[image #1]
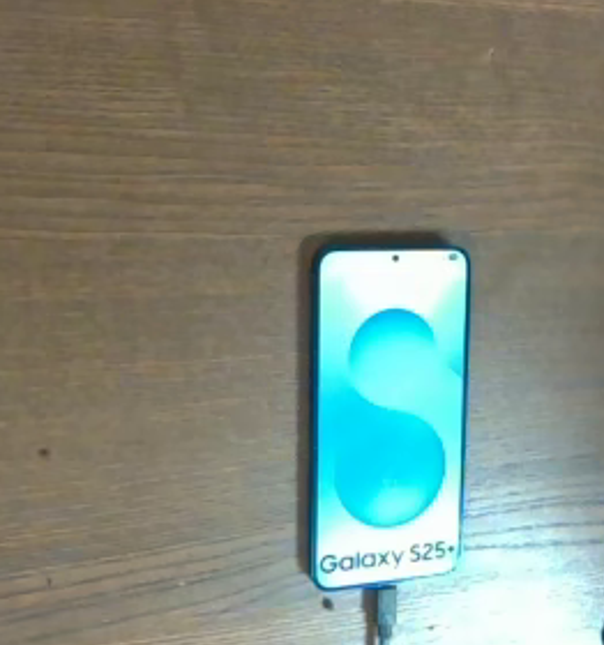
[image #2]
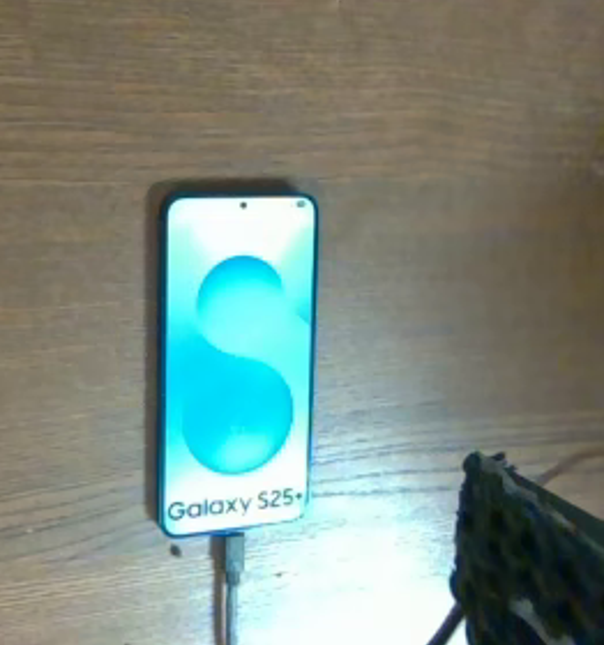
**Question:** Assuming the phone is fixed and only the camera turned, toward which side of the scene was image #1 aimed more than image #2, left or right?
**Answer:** left

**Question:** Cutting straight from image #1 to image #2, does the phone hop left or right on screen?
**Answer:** left

